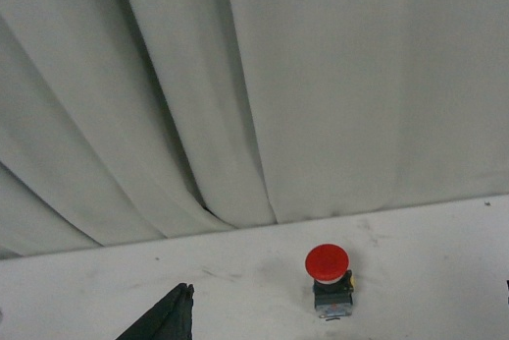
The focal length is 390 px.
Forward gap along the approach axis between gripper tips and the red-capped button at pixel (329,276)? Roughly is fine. 18 centimetres
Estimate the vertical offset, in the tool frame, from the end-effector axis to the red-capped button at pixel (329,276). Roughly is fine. down 15 centimetres
